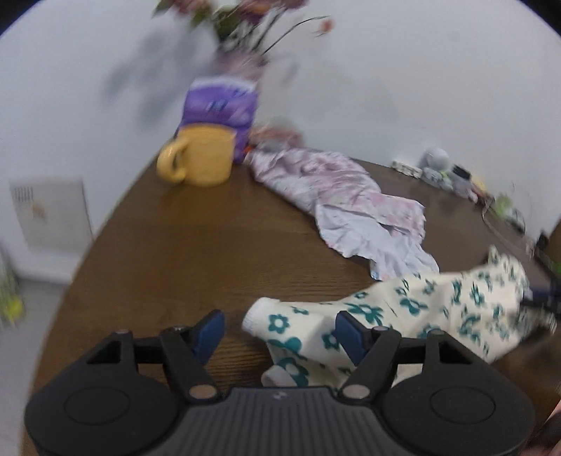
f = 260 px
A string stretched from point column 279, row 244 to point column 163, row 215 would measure 0.147 metres.
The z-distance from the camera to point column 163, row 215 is 0.297 metres.
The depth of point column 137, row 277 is 0.217 metres.
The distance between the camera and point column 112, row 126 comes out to 0.572 metres.
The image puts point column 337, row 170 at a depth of 0.445 metres.
